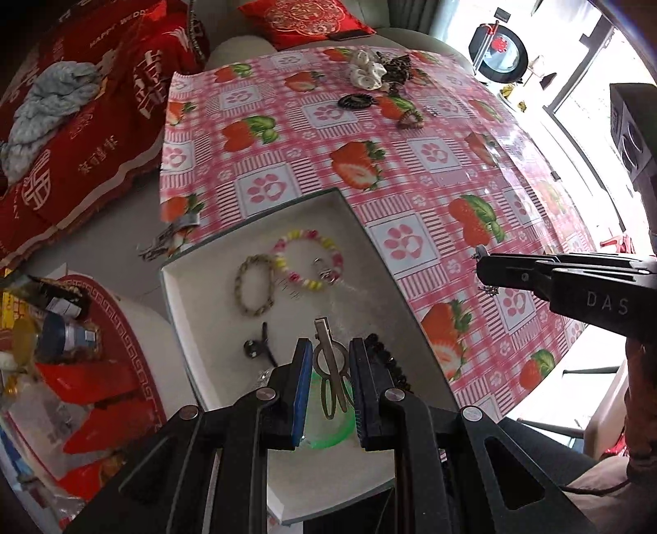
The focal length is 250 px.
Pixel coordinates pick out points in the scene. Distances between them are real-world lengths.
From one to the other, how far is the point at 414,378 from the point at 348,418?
0.076 meters

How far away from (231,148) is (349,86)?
253 millimetres

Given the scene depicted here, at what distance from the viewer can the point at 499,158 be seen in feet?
1.140

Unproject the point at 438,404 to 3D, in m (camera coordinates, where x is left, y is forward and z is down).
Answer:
(-0.110, 0.222, 0.127)

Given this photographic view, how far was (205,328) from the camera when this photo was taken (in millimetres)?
234

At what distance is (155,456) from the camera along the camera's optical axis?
0.153 feet

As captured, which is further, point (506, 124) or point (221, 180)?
point (506, 124)

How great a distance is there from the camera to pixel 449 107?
1.235 ft

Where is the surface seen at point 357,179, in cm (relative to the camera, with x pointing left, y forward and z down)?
(-3.3, 30.1, -12.8)

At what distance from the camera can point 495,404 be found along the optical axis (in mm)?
233

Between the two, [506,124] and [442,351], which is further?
[506,124]

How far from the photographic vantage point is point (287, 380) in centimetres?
9.3

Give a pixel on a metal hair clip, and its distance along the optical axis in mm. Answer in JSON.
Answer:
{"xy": [331, 362], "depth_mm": 125}

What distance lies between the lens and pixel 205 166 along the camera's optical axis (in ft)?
0.976

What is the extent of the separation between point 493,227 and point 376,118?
24.5cm

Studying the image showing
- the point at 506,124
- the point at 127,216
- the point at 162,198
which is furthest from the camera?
the point at 127,216

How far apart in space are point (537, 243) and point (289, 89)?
49.6 centimetres

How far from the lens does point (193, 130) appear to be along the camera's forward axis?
12.50 inches
